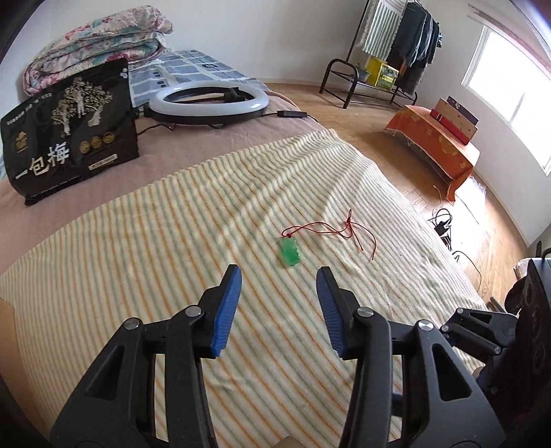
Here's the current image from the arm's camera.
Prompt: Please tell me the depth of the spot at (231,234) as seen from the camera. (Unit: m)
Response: 0.207 m

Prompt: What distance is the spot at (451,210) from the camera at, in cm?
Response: 99.8 cm

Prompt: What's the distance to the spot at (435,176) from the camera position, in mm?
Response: 1206 mm

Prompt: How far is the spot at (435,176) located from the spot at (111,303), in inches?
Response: 67.9 in

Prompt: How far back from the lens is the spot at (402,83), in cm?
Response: 169.6 cm

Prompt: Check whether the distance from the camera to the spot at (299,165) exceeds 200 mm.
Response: Yes

